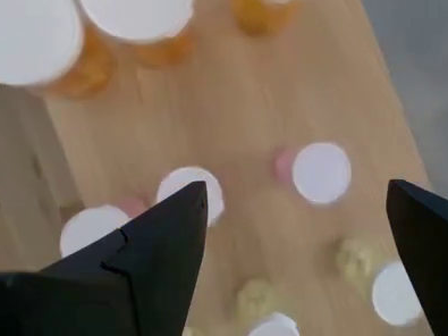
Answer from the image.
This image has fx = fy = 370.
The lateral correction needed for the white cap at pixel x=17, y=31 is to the left.
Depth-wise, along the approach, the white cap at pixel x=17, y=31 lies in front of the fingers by 2.0 inches.
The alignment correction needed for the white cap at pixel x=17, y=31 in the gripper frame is 4.3 inches to the left and 1.7 inches up.
